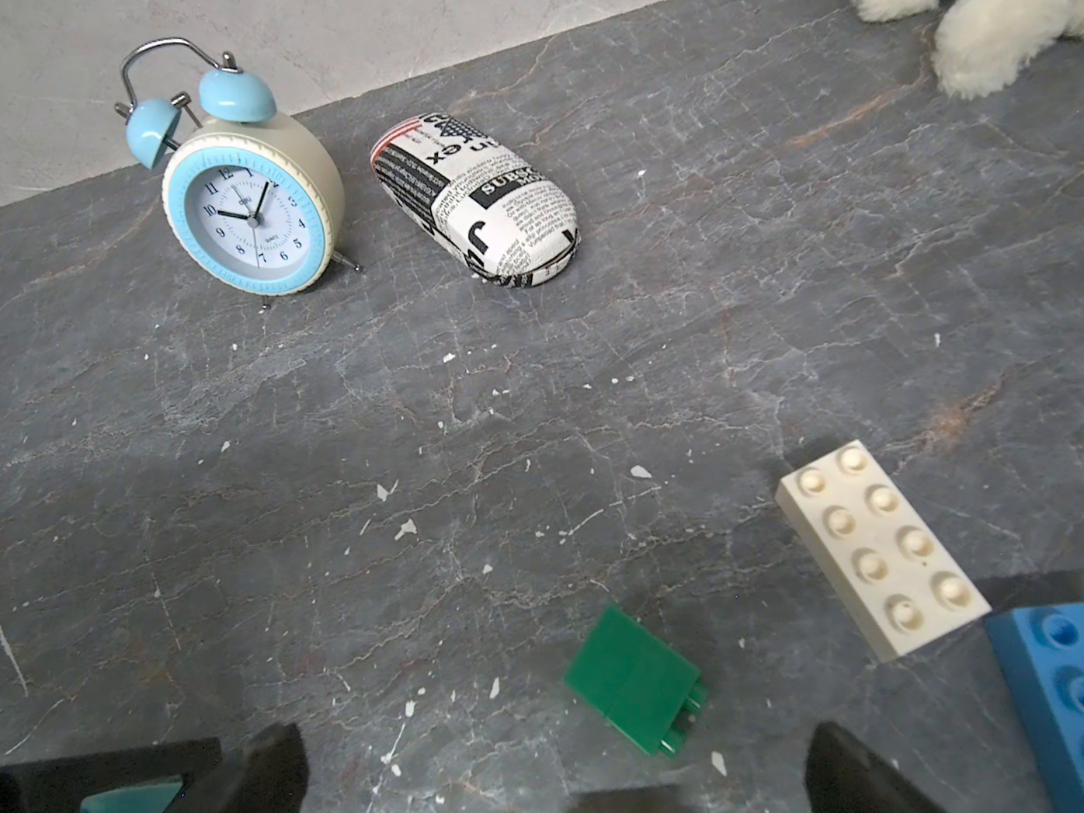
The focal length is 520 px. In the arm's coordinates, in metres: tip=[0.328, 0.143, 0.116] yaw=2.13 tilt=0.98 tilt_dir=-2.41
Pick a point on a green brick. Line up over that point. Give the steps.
Green brick: pixel (632, 691)
Going straight down, the gripper lands at: (631, 749)
Gap right in the image ~ 0.002 m
Gap up in the image ~ 0.016 m
Image right, in the arm's axes = (cos(yaw), sin(yaw)) = (cos(2.13), sin(2.13)) = (-0.531, 0.848)
Image up, in the arm's axes = (-sin(yaw), cos(yaw)) = (-0.848, -0.531)
Move = gap right * image right + gap up * image up = 0.002 * (-0.531, 0.848) + 0.016 * (-0.848, -0.531) = (-0.015, -0.007) m
Target = tip + move = (0.328, 0.143) + (-0.015, -0.007) = (0.313, 0.136) m
Length of the move = sqrt((-0.015)**2 + (-0.007)**2) = 0.017 m
Lined up before moving (within 0.02 m)? 0.017 < 0.02, so yes
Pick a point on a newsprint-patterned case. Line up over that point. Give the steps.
Newsprint-patterned case: pixel (478, 196)
Going straight down, the gripper lands at: (631, 749)
Gap right in the image ~ -0.063 m
Gap up in the image ~ 0.234 m
Image right, in the arm's axes = (cos(yaw), sin(yaw)) = (cos(2.13), sin(2.13)) = (-0.531, 0.848)
Image up, in the arm's axes = (-sin(yaw), cos(yaw)) = (-0.848, -0.531)
Move = gap right * image right + gap up * image up = -0.063 * (-0.531, 0.848) + 0.234 * (-0.848, -0.531) = (-0.165, -0.178) m
Target = tip + move = (0.328, 0.143) + (-0.165, -0.178) = (0.163, -0.035) m
Length of the move = sqrt((-0.165)**2 + (-0.178)**2) = 0.243 m
Lined up before moving (within 0.02 m)? 0.243 >= 0.02, so no
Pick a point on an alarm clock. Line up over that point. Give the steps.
Alarm clock: pixel (248, 200)
Going straight down, the gripper lands at: (631, 749)
Gap right in the image ~ -0.187 m
Gap up in the image ~ 0.242 m
Image right, in the arm's axes = (cos(yaw), sin(yaw)) = (cos(2.13), sin(2.13)) = (-0.531, 0.848)
Image up, in the arm's axes = (-sin(yaw), cos(yaw)) = (-0.848, -0.531)
Move = gap right * image right + gap up * image up = -0.187 * (-0.531, 0.848) + 0.242 * (-0.848, -0.531) = (-0.106, -0.287) m
Target = tip + move = (0.328, 0.143) + (-0.106, -0.287) = (0.222, -0.144) m
Length of the move = sqrt((-0.106)**2 + (-0.287)**2) = 0.306 m
Lined up before moving (within 0.02 m)? 0.306 >= 0.02, so no
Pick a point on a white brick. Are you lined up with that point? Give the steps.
White brick: pixel (881, 549)
Going straight down, the gripper lands at: (631, 749)
Gap right in the image ~ 0.088 m
Gap up in the image ~ 0.056 m
Image right, in the arm's axes = (cos(yaw), sin(yaw)) = (cos(2.13), sin(2.13)) = (-0.531, 0.848)
Image up, in the arm's axes = (-sin(yaw), cos(yaw)) = (-0.848, -0.531)
Move = gap right * image right + gap up * image up = 0.088 * (-0.531, 0.848) + 0.056 * (-0.848, -0.531) = (-0.094, 0.045) m
Target = tip + move = (0.328, 0.143) + (-0.094, 0.045) = (0.234, 0.188) m
Length of the move = sqrt((-0.094)**2 + 0.045**2) = 0.104 m
Lined up (within 0.02 m)? 0.104 >= 0.02, so no
